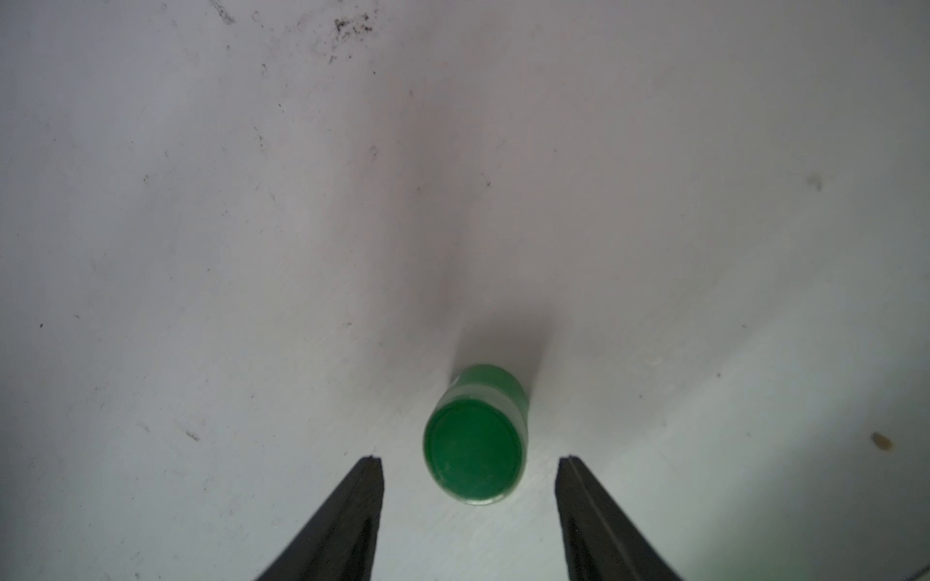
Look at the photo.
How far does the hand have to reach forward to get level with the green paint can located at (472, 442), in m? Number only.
0.008
